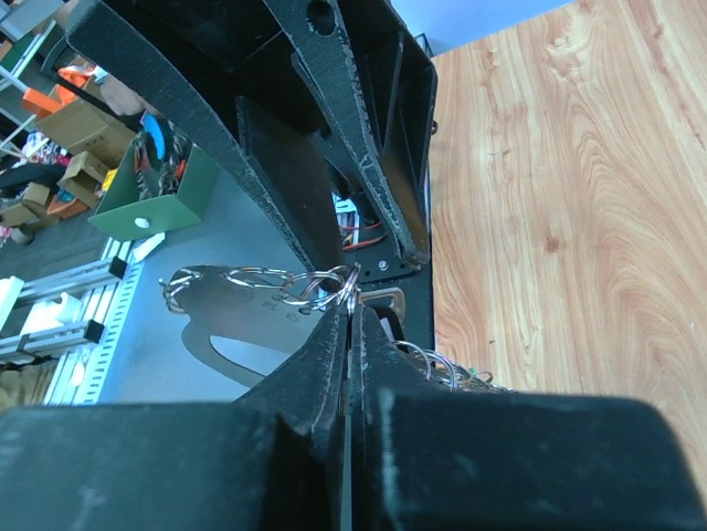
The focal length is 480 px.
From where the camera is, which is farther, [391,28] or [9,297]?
[9,297]

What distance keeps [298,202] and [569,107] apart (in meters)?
0.440

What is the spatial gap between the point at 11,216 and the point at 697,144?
3636 millimetres

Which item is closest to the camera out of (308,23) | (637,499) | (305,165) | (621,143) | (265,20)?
(637,499)

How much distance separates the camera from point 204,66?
15.9 cm

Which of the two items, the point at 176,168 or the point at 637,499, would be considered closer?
the point at 637,499

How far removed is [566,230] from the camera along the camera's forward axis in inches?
17.07

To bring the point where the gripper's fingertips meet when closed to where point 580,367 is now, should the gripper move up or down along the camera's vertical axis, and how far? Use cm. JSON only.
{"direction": "down", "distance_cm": 6.3}

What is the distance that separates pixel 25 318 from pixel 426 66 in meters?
0.904

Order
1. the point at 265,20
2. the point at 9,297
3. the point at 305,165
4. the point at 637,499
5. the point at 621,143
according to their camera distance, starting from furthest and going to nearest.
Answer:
the point at 9,297
the point at 621,143
the point at 305,165
the point at 265,20
the point at 637,499

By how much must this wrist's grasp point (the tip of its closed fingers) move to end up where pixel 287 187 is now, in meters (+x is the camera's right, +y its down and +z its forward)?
(-0.016, -0.045, 0.019)

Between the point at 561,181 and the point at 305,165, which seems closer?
the point at 305,165

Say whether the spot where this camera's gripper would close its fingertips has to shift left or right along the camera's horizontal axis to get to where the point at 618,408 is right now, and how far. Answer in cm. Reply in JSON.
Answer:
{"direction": "right", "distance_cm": 2.6}

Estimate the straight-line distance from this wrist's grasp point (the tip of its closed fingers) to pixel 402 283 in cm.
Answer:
34.4

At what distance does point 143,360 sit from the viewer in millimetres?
621

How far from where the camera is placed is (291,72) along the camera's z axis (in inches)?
6.99

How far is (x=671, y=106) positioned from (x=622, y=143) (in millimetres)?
55

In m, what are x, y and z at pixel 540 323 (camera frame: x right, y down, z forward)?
(0.159, 0.049, 0.403)

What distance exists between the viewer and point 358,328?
0.120m

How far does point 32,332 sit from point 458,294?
685 millimetres

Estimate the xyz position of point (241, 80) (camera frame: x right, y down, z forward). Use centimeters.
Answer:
(-4.1, -6.8, 17.3)

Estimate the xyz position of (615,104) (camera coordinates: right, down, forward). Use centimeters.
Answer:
(26.5, -16.3, 47.7)

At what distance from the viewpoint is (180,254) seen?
702 millimetres

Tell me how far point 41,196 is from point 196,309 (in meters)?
3.458

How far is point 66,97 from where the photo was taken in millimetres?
2687

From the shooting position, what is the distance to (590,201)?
437 mm

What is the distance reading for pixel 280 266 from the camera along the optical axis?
587mm
